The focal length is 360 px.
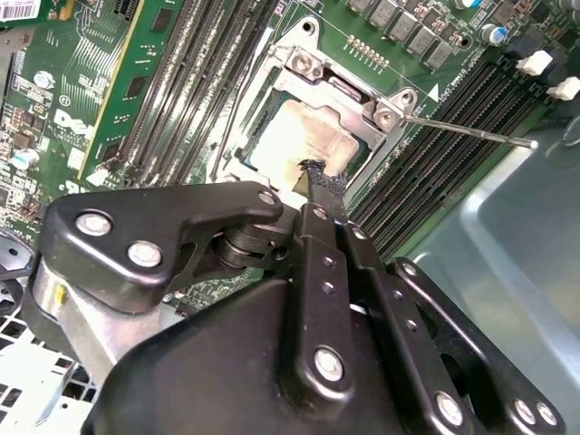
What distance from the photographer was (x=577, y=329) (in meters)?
0.122

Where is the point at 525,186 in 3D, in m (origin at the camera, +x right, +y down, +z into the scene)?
(0.114, -0.014, 0.171)

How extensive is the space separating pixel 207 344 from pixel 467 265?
15.2 centimetres

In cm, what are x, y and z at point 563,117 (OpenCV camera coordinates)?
(12.9, -4.6, 16.6)

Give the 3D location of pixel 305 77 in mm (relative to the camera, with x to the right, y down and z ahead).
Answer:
(8, -62, 162)

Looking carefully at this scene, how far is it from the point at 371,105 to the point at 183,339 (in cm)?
14.3

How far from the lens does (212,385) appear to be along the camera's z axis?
0.057m

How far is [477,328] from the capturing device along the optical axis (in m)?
0.105

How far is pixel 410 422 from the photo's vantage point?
64 millimetres

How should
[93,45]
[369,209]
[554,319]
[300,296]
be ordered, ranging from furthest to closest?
1. [369,209]
2. [93,45]
3. [554,319]
4. [300,296]

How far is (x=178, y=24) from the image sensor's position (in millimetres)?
150

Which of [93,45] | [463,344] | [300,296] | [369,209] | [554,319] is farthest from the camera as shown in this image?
[369,209]

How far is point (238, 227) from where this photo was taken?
105mm

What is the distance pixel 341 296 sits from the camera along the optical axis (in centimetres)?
8.3

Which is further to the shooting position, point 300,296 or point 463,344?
point 463,344

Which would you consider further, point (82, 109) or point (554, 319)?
point (82, 109)

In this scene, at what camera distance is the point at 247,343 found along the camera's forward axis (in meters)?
0.068

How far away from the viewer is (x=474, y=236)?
18.1 cm

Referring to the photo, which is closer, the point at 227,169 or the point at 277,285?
the point at 277,285

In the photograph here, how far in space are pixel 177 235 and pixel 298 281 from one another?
29 mm

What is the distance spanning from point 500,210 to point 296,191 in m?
0.103

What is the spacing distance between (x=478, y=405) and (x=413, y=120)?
0.380ft

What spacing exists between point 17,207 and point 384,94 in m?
0.209
